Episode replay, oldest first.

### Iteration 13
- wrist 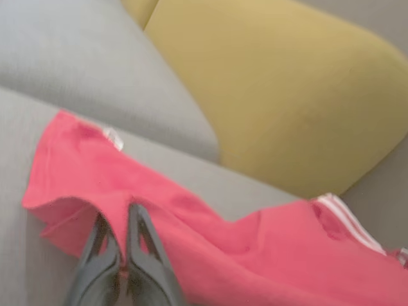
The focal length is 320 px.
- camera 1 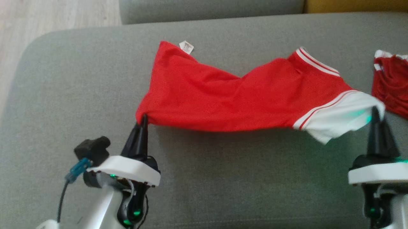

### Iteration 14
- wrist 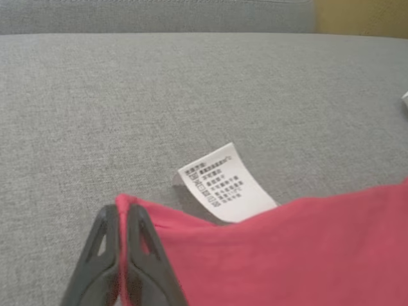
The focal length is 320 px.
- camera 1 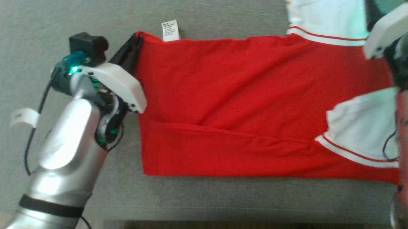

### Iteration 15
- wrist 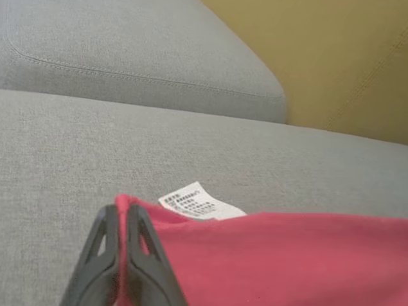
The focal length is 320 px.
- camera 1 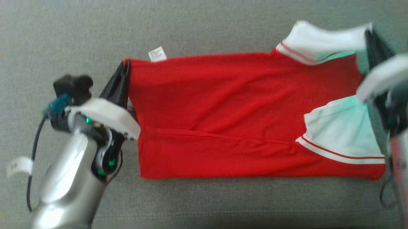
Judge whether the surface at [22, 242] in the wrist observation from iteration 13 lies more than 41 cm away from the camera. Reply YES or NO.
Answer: NO.
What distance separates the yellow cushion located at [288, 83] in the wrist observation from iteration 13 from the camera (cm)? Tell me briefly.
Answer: About 75.4 cm.
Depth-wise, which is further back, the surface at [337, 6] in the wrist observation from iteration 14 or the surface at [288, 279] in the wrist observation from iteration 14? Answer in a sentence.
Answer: That would be the surface at [337, 6] in the wrist observation from iteration 14.
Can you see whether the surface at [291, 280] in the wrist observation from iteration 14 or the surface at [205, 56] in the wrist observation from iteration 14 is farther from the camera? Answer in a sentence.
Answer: The surface at [205, 56] in the wrist observation from iteration 14 is more distant.
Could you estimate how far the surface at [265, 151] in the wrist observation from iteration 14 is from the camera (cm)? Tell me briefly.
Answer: Looks like 20.2 cm.
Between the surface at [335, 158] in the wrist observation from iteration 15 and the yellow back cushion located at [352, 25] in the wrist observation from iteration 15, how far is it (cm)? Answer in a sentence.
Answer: My estimate is 34.9 cm.
